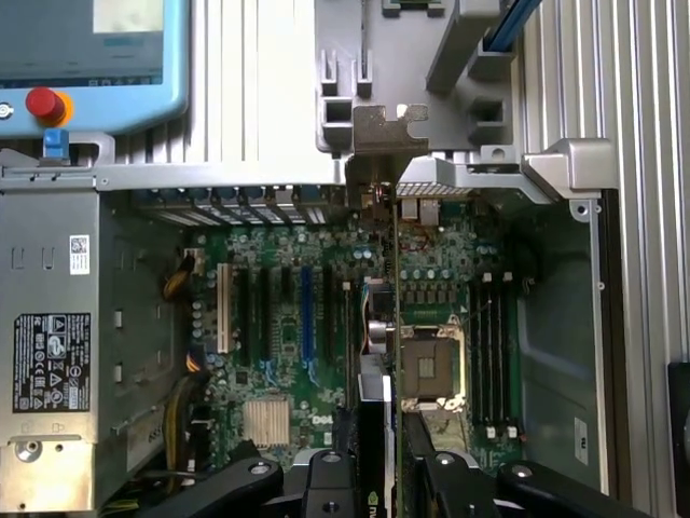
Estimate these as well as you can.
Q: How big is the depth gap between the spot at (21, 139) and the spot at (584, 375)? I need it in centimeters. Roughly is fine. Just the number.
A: 13
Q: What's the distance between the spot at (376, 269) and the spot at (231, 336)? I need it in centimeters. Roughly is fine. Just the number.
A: 16
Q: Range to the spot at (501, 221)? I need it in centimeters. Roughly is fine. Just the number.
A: 42
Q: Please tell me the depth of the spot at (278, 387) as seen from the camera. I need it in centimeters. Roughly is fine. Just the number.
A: 42
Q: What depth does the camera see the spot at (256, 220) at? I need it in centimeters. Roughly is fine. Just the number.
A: 41
